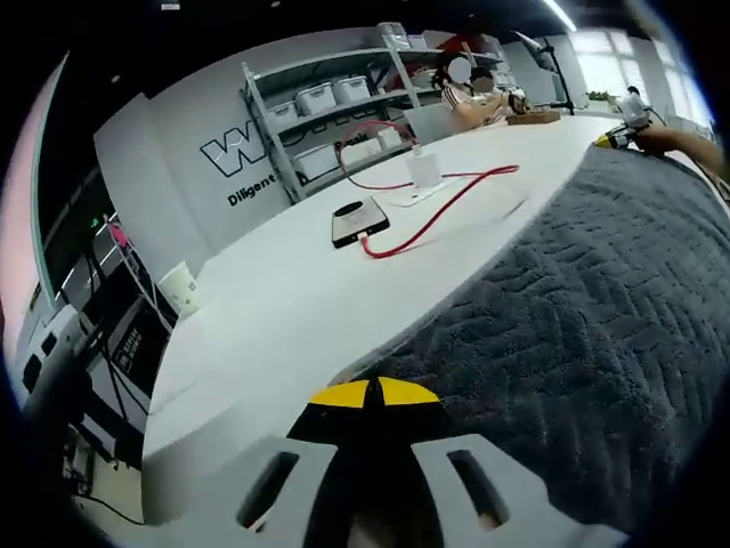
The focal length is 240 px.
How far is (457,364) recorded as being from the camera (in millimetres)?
108

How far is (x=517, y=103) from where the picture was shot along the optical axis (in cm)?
86.3

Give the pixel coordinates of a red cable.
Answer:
(444,209)

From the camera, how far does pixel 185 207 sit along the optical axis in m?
1.727

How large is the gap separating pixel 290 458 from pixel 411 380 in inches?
2.84

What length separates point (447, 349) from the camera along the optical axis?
11.8 cm

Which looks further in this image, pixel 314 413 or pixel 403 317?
pixel 403 317

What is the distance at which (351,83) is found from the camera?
1.687 m

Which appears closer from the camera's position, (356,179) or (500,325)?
(500,325)

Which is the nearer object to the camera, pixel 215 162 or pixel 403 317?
pixel 403 317

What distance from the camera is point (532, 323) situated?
10.7cm

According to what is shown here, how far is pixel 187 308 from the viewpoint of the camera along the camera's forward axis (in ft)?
1.105

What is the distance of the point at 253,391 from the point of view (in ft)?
0.490

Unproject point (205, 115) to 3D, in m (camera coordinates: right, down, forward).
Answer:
(-1.635, -1.568, 1.604)

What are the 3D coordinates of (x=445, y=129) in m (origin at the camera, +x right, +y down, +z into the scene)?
(0.545, -1.023, 1.444)

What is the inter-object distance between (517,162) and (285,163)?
1748 millimetres

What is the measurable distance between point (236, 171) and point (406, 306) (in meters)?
2.477

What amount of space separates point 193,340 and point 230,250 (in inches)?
18.52
